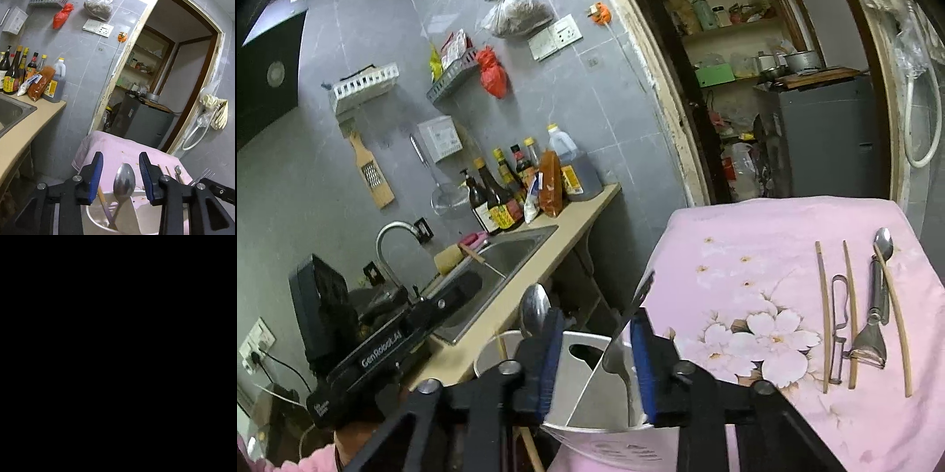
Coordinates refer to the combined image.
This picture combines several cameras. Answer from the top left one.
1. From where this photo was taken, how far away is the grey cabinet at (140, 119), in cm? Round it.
~121 centimetres
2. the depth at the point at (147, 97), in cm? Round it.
~148 centimetres
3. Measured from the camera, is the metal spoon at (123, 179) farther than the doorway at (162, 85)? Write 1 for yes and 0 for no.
0
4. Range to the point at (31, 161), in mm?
~716 millimetres
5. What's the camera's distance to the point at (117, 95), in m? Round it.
~2.07 metres
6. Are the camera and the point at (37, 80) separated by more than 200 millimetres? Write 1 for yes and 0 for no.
1
